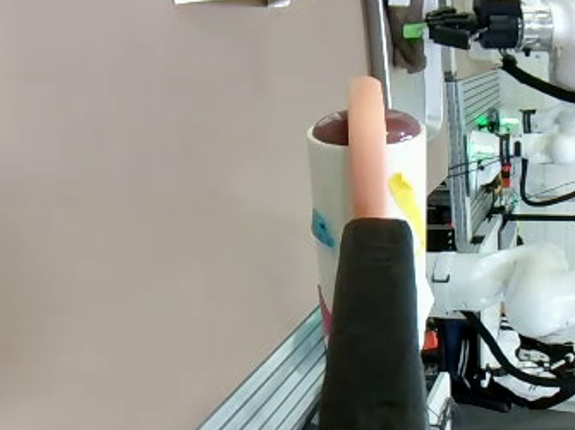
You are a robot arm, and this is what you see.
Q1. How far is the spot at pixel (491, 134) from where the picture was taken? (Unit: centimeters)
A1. 220.4 cm

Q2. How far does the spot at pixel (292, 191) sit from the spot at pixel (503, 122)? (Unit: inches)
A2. 85.7 in

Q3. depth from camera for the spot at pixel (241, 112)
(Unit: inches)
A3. 21.9 in

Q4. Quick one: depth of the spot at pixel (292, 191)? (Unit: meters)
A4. 0.649 m

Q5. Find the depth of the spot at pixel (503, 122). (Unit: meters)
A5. 2.581 m

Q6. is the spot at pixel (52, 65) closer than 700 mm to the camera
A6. yes

